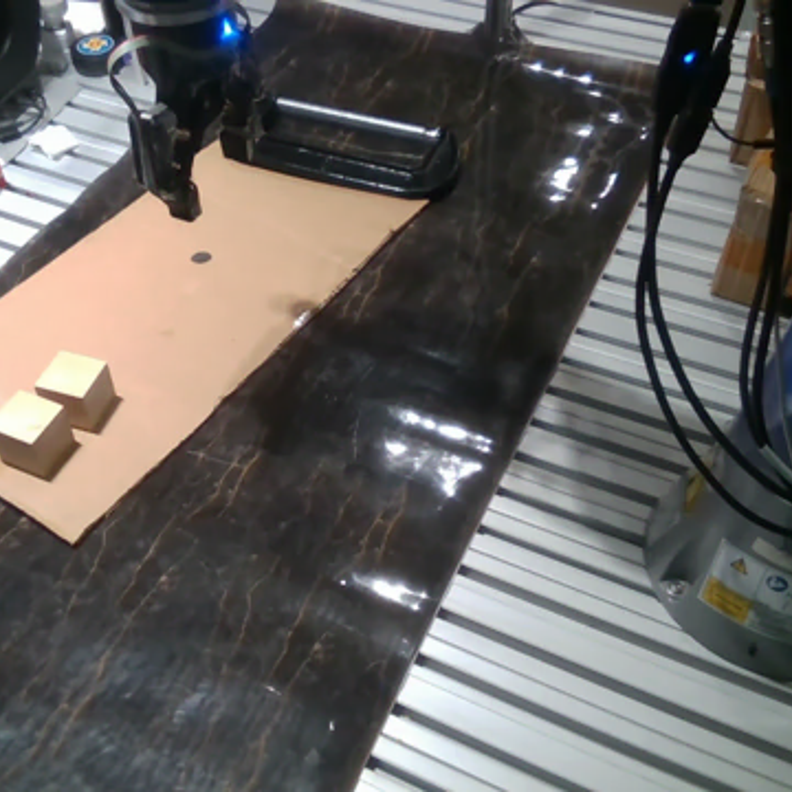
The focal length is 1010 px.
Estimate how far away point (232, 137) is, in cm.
85.1
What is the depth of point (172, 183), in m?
0.765
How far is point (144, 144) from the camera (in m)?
0.741
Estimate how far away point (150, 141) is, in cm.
73.4
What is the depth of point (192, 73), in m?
0.723
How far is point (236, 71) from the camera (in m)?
0.820
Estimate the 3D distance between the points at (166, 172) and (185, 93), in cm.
5.9
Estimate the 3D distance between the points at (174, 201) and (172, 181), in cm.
2.7
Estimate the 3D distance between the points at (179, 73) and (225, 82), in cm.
5.8
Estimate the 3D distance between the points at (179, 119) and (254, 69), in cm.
10.2
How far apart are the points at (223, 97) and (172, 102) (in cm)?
5.5
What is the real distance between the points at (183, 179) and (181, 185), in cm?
0.5
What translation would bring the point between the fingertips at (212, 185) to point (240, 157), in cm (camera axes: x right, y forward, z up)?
2.2, 2.2, 2.9
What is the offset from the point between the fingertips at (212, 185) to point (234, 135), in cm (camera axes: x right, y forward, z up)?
1.8, 0.7, 4.4
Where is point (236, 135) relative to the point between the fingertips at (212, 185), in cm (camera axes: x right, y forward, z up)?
1.9, 0.6, 4.4
